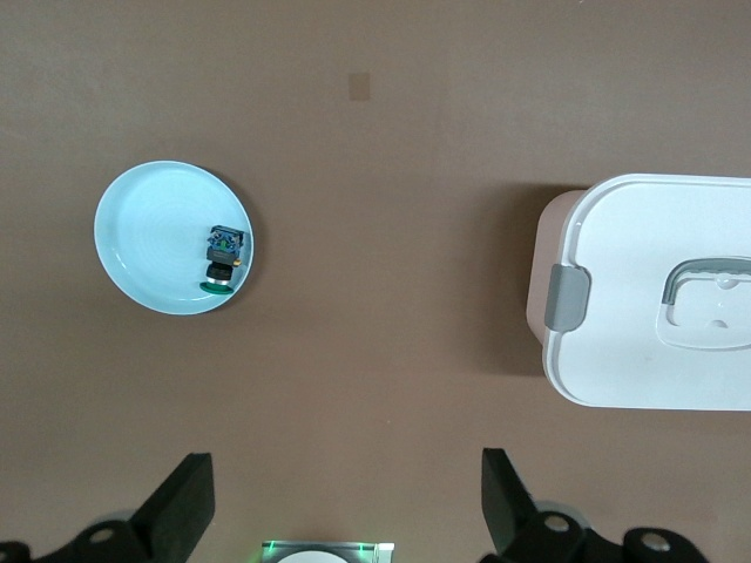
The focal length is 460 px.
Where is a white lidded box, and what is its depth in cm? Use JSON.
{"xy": [634, 235], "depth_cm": 41.8}
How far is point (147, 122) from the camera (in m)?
0.516
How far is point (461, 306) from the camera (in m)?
0.592
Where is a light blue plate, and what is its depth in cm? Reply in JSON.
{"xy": [147, 252], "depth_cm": 55.4}
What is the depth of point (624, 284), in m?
0.432
